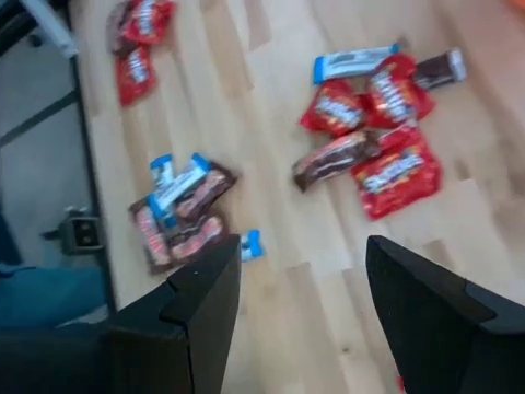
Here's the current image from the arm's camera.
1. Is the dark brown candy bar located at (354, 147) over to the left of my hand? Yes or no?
no
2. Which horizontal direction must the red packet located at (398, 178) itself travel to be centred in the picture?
left
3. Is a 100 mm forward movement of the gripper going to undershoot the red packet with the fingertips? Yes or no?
yes
